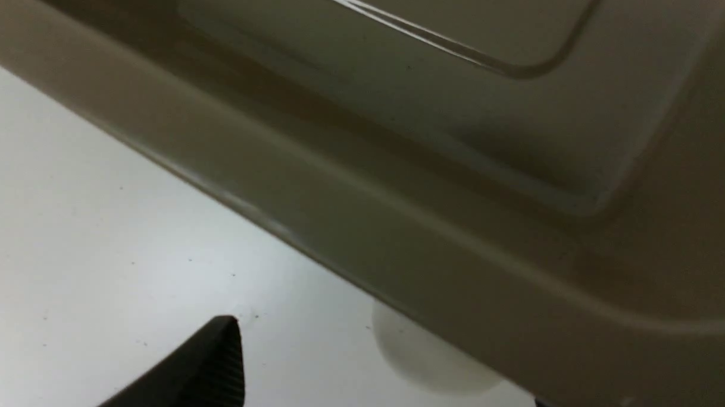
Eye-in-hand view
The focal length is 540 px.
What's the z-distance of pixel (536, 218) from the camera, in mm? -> 164 mm
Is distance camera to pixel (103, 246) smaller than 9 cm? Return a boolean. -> false
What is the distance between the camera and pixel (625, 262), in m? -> 0.156 m
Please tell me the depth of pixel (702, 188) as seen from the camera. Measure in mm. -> 155 mm
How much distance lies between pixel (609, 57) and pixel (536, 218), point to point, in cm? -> 5.6 cm
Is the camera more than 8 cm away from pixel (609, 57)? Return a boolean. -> true
